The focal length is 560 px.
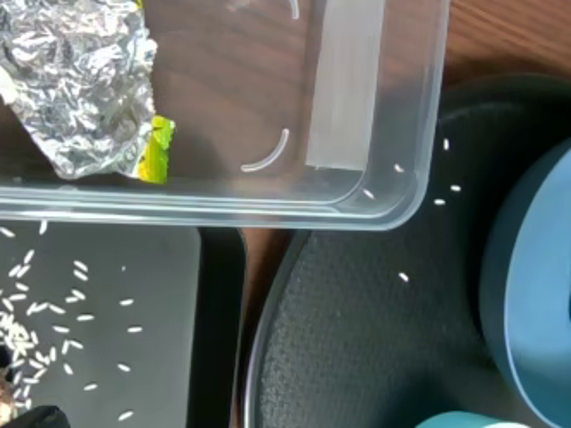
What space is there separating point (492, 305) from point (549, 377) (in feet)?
0.330

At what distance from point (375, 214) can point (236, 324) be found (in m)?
0.096

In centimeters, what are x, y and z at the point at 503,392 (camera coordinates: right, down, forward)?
(14.8, 12.2, 36.4)

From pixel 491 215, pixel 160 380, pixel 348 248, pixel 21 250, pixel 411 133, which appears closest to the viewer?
pixel 411 133

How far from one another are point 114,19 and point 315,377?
0.662 feet

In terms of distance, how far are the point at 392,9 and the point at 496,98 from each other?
13.9 cm

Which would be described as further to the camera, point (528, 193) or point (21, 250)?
point (528, 193)

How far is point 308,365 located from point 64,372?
4.79 inches

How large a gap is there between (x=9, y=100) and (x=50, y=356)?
0.364 feet

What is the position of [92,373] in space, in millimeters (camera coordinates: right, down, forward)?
(-88, 73, 261)

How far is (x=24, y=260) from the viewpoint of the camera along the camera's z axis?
24.5 centimetres

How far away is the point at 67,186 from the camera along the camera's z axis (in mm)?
224

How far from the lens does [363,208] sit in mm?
203

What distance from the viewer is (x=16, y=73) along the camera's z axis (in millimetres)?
224

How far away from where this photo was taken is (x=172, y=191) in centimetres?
24.4

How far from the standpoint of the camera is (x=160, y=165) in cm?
23.1

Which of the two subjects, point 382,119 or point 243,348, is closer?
point 382,119

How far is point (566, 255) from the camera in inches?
14.49

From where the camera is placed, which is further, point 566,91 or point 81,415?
point 566,91

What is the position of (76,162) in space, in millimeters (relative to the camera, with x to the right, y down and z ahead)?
(-80, -20, 223)

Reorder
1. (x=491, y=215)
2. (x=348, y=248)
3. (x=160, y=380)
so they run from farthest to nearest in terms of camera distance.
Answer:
(x=491, y=215) > (x=348, y=248) > (x=160, y=380)

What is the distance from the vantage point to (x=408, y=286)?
0.324 m

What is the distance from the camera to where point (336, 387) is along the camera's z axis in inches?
12.30
